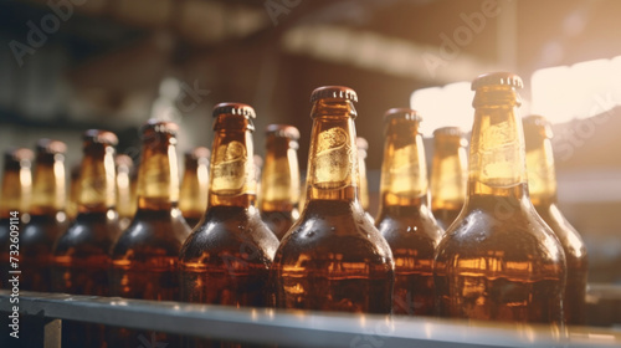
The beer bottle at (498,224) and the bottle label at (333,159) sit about 10.3 centimetres from each other.
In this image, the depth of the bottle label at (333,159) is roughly 53.0 centimetres.
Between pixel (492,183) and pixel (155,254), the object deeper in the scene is pixel (155,254).
